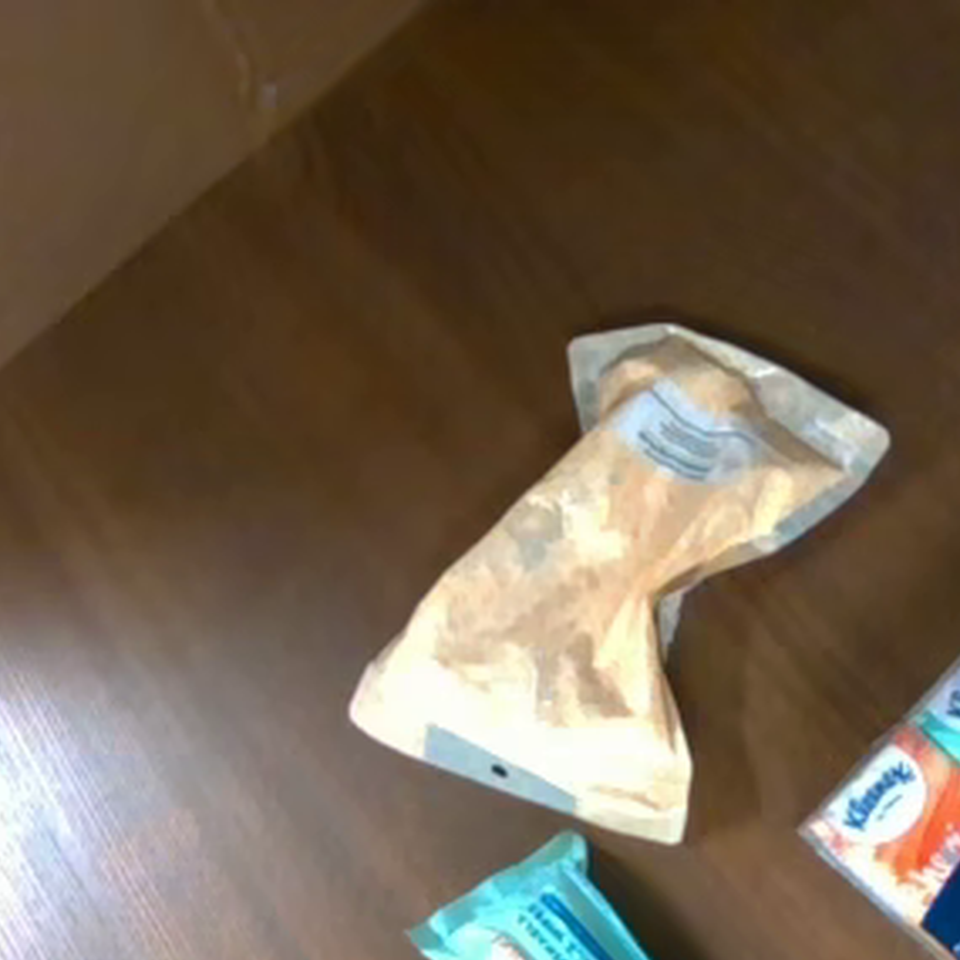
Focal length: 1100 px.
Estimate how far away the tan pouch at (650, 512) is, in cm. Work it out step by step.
True size ≈ 21.5 cm
Opposite edges: (504, 790), (737, 349)
Size in pixels = √((737 − 504)² + (790 − 349)²) = 499 px
Distance from the camera = focal length × true size ÷ size in pixels = 1100 × 21.5 ÷ 499 = 47.4 cm
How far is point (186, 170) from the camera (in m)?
0.555
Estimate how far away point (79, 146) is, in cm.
50.3
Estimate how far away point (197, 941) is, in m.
0.477
